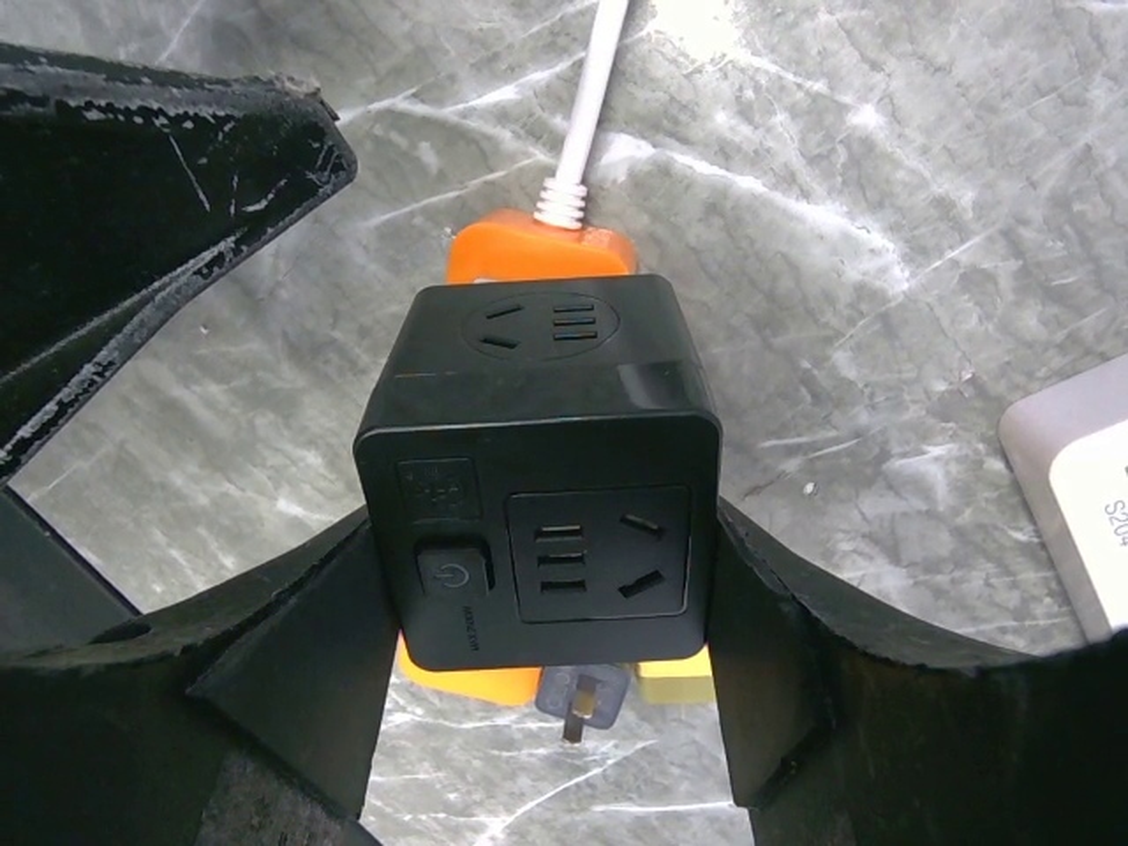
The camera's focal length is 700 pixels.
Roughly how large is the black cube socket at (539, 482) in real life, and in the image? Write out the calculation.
Actual size ≈ 7.8 cm
Endpoints: (529, 283), (549, 665)
Size in pixels = sqrt((549 - 529)^2 + (665 - 283)^2) = 383 px
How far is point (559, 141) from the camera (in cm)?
19.6
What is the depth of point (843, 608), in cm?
8.3
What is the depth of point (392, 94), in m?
0.197
